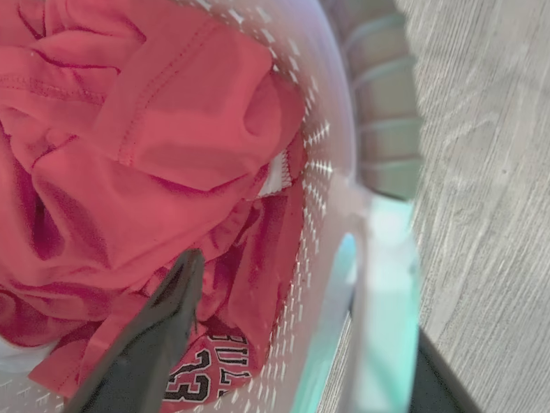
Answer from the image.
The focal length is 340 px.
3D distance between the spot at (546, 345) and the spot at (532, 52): 19.0 centimeters.
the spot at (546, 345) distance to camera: 23.1 centimeters.
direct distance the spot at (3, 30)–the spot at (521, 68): 27.8 centimeters.
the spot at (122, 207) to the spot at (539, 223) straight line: 24.3 centimeters.
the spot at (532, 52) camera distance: 20.0 centimeters.
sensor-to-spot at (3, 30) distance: 15.4 centimeters.
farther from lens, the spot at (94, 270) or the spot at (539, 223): The spot at (539, 223).
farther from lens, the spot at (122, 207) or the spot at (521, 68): The spot at (521, 68).
